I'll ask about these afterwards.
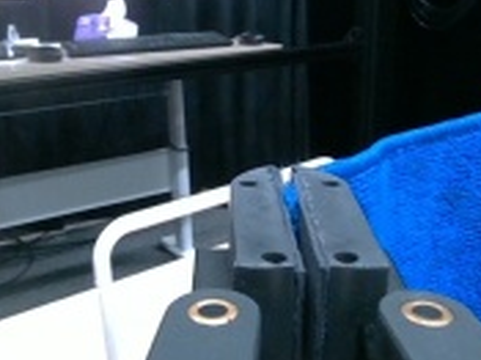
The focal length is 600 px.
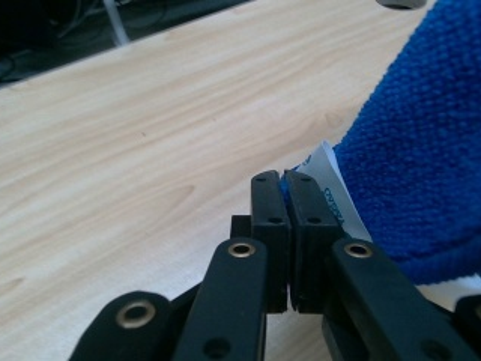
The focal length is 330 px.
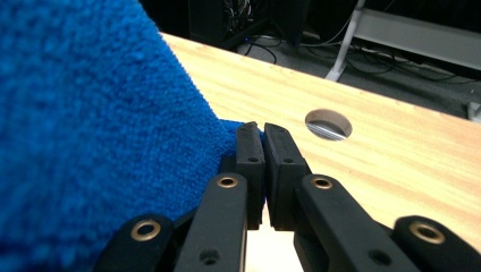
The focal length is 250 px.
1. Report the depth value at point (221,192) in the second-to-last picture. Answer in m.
0.19 m
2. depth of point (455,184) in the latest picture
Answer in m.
0.22 m
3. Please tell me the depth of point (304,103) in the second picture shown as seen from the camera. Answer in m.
0.23 m
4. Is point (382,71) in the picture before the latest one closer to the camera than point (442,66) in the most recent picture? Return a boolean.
True
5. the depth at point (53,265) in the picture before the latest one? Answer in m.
0.17 m
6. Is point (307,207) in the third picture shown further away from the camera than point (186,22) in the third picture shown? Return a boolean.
False
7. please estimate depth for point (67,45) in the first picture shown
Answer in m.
1.47 m
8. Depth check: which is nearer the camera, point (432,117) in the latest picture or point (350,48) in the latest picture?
Point (432,117) in the latest picture
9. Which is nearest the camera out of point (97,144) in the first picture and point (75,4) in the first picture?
Point (75,4) in the first picture
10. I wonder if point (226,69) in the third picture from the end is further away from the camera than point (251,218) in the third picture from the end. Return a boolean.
True
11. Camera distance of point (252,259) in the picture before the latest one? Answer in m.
0.07 m
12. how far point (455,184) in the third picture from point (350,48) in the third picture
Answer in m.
1.72 m
